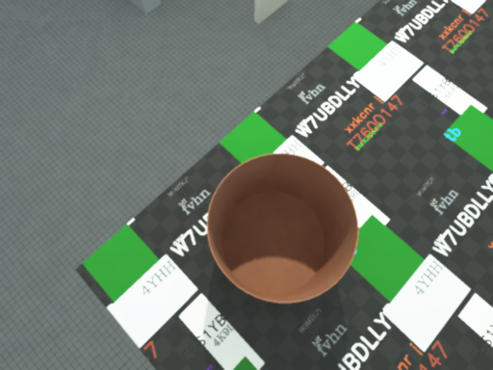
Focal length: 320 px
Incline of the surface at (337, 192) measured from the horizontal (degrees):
90
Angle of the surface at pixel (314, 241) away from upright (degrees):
90
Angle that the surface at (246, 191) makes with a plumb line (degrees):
6
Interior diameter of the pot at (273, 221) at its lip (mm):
145
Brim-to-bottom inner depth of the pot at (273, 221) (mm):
113
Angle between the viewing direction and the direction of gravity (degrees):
18
